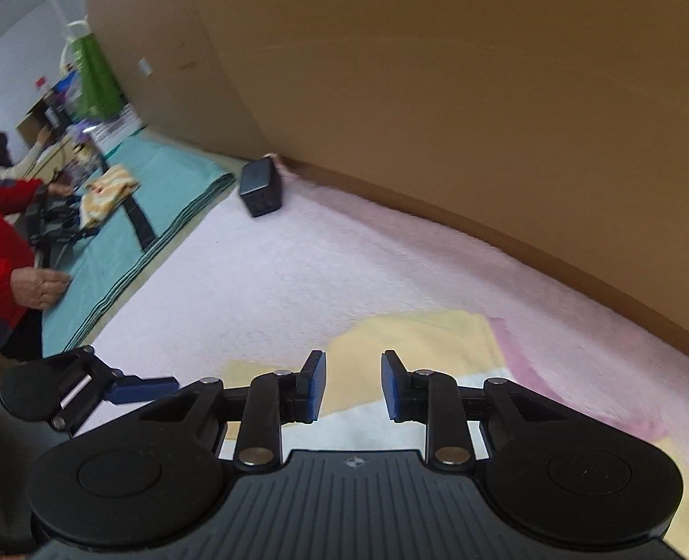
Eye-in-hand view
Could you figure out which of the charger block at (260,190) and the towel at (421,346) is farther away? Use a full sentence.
Of the charger block at (260,190) and the towel at (421,346), the camera is farther from the charger block.

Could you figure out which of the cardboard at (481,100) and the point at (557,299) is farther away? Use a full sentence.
Of the cardboard at (481,100) and the point at (557,299), the camera is farther from the point at (557,299).

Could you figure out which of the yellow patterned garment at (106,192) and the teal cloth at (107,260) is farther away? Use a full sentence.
Of the yellow patterned garment at (106,192) and the teal cloth at (107,260), the camera is farther from the yellow patterned garment.

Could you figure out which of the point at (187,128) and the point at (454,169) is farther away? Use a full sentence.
Of the point at (187,128) and the point at (454,169), the camera is farther from the point at (187,128).

